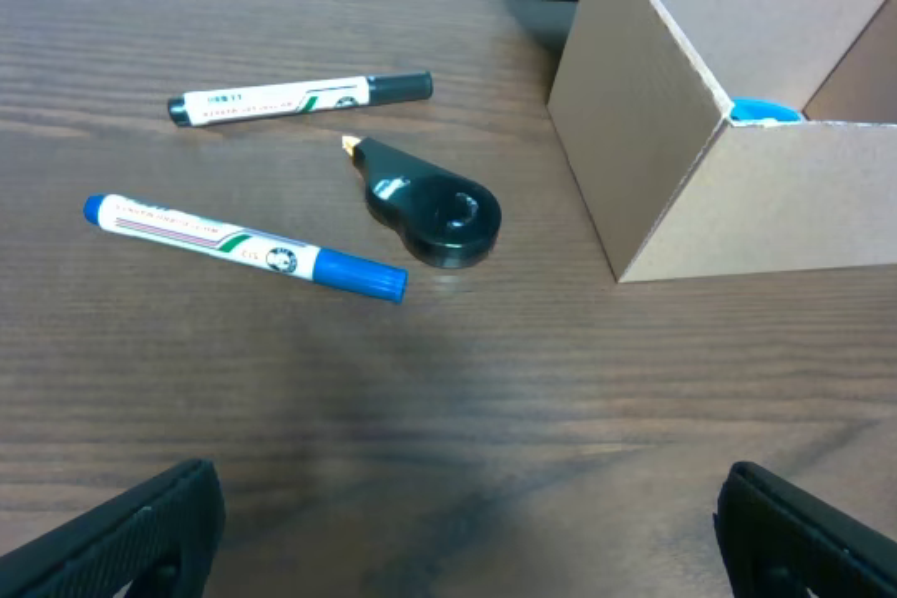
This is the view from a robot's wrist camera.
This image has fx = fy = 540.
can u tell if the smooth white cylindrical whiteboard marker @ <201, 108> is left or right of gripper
left
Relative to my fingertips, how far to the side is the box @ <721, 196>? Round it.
right 10 cm
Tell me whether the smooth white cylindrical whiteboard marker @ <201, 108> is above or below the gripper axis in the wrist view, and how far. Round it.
up 4 cm
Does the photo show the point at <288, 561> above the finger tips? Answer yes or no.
no
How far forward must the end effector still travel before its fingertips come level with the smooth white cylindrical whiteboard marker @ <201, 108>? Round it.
~21 cm
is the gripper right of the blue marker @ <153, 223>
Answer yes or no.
yes
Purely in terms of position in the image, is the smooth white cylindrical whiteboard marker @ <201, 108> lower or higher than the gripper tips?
higher
